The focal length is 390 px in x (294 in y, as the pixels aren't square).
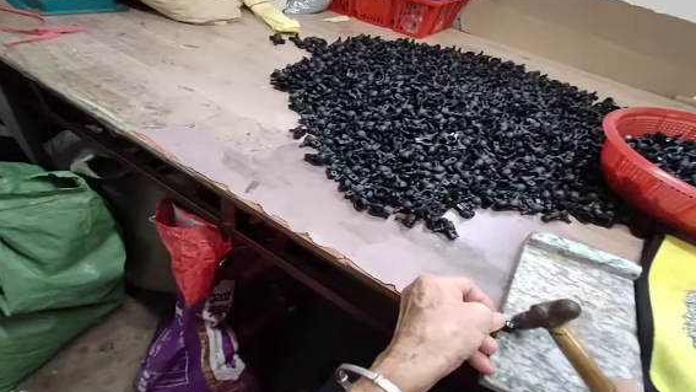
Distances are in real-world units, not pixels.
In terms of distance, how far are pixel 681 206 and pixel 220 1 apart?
0.902 meters

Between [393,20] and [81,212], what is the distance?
2.868 ft

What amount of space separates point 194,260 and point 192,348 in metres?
0.362

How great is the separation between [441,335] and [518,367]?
99 millimetres

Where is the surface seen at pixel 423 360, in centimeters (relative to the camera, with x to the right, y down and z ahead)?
(4.6, 13.3, 23.6)

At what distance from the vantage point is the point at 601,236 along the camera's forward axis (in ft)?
1.515

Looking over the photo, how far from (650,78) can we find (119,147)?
1160 millimetres

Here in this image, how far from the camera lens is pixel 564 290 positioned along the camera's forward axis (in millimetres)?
365

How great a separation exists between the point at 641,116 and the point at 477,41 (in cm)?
55.7

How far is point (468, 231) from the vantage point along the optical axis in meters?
0.429

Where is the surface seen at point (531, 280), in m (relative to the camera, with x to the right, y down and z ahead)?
(0.172, 0.105, 0.368)

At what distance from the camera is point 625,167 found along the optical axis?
1.530 feet

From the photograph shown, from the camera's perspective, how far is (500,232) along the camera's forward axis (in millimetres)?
434

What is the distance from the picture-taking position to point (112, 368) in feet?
2.968

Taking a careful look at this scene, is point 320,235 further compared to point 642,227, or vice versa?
point 642,227

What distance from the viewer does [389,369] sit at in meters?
0.235

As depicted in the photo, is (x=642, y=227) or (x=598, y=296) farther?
(x=642, y=227)

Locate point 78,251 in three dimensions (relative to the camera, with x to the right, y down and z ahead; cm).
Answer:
(-48.9, 13.2, 69.2)

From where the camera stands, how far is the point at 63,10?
0.721 meters

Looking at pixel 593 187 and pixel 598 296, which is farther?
pixel 593 187

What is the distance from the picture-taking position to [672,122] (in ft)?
1.918
